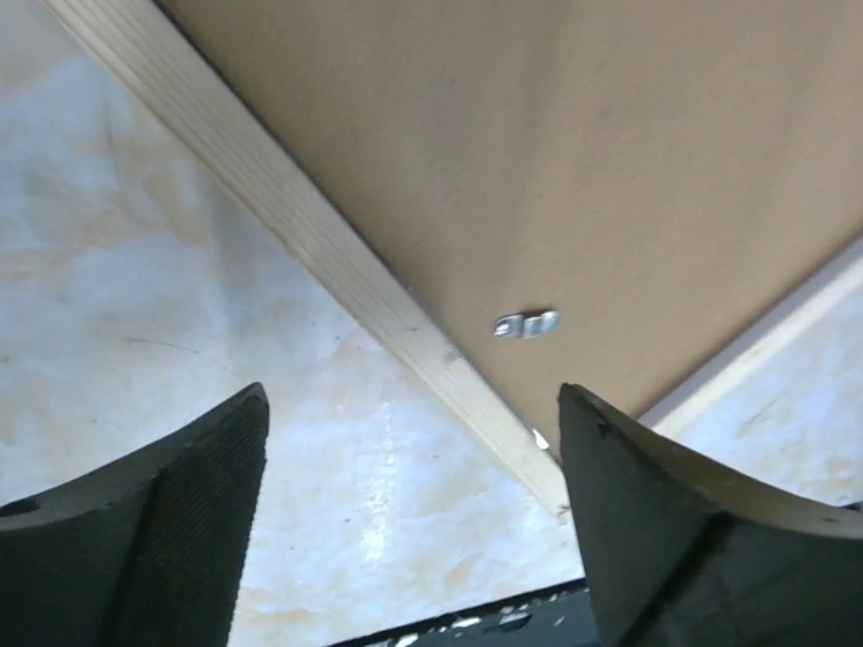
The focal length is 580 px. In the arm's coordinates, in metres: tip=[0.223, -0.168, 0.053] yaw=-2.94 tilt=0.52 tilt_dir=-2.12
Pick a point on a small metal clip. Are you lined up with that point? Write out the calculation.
Small metal clip: pixel (521, 326)
Spot straight below the gripper: (382, 351)
Offset right in the image ≈ 0.051 m
Offset up in the image ≈ -0.005 m (measured parallel to the ground, though from here the point appears above the landing spot)
Image right, in the arm's axes = (cos(yaw), sin(yaw)) = (cos(-2.94), sin(-2.94)) = (-0.980, -0.200)
Image up, in the arm's axes = (-sin(yaw), cos(yaw)) = (0.200, -0.980)
Move = offset right × image right + offset up × image up = 0.051 × (-0.980, -0.200) + (-0.005) × (0.200, -0.980) = (-0.051, -0.005) m
Goal = tip + move = (0.223, -0.168) + (-0.051, -0.005) = (0.172, -0.173) m
Length of the move = √((-0.051)² + (-0.005)²) = 0.051 m
Lined up (within 0.02 m)? 0.051 ≥ 0.02, so no
